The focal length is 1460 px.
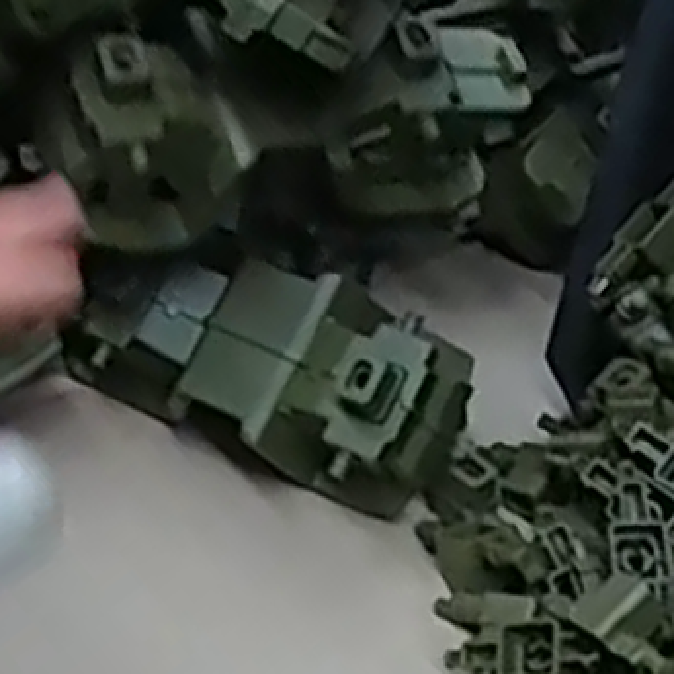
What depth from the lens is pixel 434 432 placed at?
0.556m

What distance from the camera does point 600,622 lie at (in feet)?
1.540

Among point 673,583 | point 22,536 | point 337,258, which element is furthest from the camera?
point 337,258

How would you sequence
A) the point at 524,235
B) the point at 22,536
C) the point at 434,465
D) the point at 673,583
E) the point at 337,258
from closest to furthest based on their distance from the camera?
the point at 22,536, the point at 673,583, the point at 434,465, the point at 337,258, the point at 524,235

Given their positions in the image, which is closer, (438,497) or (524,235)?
(438,497)

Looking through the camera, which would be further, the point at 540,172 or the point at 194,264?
the point at 540,172

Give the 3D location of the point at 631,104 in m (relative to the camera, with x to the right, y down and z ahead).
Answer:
(0.113, -0.089, 0.563)

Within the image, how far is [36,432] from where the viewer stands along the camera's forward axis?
0.631 meters

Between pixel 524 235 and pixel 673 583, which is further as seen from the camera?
pixel 524 235

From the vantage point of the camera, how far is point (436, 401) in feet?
1.824

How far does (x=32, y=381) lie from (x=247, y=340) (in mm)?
108

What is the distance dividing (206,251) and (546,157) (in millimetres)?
185

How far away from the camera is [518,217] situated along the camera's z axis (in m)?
0.717

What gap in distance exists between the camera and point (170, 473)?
1.985 feet

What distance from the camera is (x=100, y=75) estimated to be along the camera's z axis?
51.4 cm

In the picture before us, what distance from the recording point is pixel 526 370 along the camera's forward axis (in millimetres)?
726

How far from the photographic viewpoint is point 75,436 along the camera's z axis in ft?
2.053

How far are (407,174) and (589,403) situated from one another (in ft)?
0.387

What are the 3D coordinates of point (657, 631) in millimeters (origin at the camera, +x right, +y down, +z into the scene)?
(109, 101, 494)

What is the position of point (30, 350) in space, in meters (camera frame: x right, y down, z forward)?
(-0.120, 0.006, 0.575)

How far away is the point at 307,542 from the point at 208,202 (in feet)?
0.457

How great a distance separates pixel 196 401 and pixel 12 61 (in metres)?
0.148

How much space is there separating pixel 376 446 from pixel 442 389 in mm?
36
